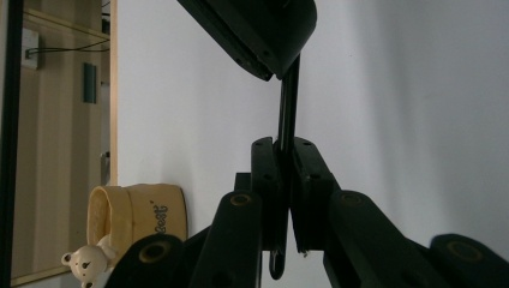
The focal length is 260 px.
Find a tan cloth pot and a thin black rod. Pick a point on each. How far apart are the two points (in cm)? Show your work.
Tan cloth pot: pixel (137, 211), depth ~ 24.3 cm
Thin black rod: pixel (10, 178), depth ~ 81.6 cm
Gap across the image ~ 66.4 cm
Depth gap = 81.6 - 24.3 = 57.3 cm
Straight-line distance = sqrt(gap across the image**2 + depth gap**2) = sqrt(66.4**2 + 57.3**2) = 87.7 cm
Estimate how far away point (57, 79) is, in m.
1.274
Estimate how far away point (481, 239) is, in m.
0.118
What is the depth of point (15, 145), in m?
0.842
